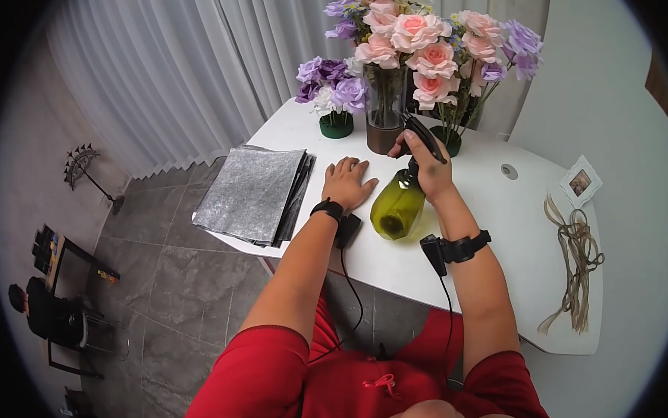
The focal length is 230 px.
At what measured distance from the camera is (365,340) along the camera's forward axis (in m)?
0.96

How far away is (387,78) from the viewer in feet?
1.35

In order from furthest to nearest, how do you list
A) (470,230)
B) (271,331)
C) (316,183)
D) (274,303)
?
(316,183) → (470,230) → (274,303) → (271,331)

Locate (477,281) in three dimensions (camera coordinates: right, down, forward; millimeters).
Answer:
(215, 108, 284)

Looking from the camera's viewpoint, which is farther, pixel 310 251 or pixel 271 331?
pixel 310 251

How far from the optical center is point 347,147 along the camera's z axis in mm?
613

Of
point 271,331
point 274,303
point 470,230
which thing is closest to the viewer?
point 271,331

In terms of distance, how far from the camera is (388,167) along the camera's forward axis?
56.5 cm

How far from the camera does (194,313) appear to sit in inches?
45.29

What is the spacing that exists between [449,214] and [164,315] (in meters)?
1.78

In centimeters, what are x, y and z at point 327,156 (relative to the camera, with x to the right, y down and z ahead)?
(-1.7, -14.2, 60.8)

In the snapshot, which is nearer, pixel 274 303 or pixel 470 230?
pixel 274 303

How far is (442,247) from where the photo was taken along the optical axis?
0.33m

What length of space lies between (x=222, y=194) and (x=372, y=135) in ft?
1.40

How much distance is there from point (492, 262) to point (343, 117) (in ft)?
1.70

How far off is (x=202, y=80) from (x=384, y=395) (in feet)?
5.43

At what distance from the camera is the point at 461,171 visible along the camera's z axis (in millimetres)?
510

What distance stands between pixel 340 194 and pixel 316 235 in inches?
5.55

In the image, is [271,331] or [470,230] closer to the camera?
[271,331]

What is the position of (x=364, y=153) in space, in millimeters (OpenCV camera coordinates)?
(80, -147, 593)

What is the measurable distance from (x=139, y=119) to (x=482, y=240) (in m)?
2.25

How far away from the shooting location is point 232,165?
2.042 ft

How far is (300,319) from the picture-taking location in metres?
0.26
